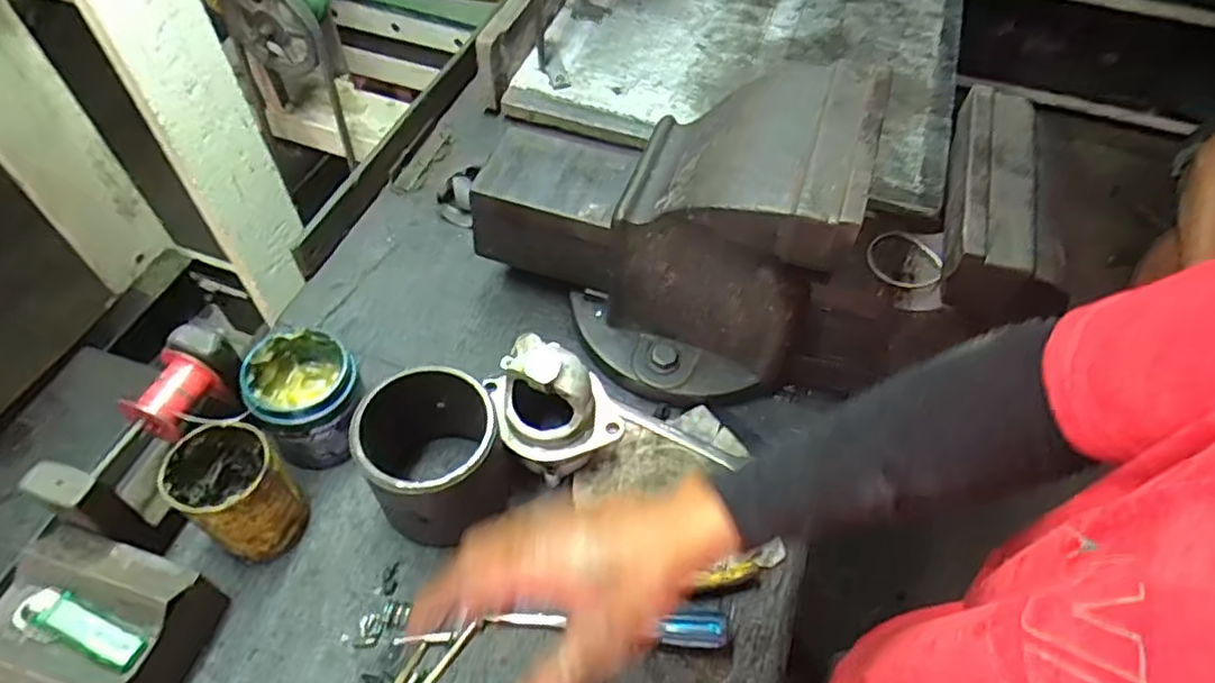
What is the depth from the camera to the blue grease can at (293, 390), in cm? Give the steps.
Edges: (300, 328), (300, 468)
Physical span parallel to the image plane ~ 12.6 cm
Span in pixels = 468 - 328 = 140 px
Focal length ~ 690 px
Depth = focal length * physical span / span in pixels = 690 * 12.6 / 140 = 62.1 cm
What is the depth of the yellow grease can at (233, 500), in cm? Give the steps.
Edges: (179, 439), (302, 534)
Physical span parallel to the image plane ~ 12.7 cm
Span in pixels = sqrt((302 - 179)**2 + (534 - 439)**2) = 155 px
Depth = focal length * physical span / span in pixels = 690 * 12.7 / 155 = 56.5 cm
